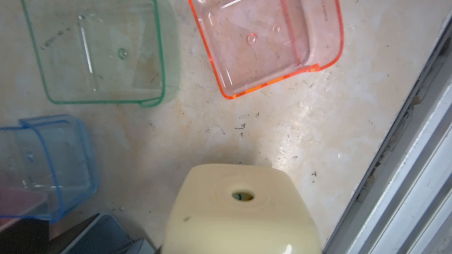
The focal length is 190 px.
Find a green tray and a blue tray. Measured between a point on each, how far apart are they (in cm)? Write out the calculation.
Green tray: pixel (97, 36), depth ≈ 10.6 cm
Blue tray: pixel (34, 165), depth ≈ 12.2 cm
Gap in the image plane ≈ 8.9 cm
Depth gap = 12.2 - 10.6 = 1.6 cm
Total distance = √(gap in the image plane² + depth gap²) = √(8.9² + 1.6²) = 9.0 cm
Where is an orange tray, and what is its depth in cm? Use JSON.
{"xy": [264, 27], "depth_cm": 10.6}
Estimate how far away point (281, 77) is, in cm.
11.3
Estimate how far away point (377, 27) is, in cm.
10.9
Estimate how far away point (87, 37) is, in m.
0.106
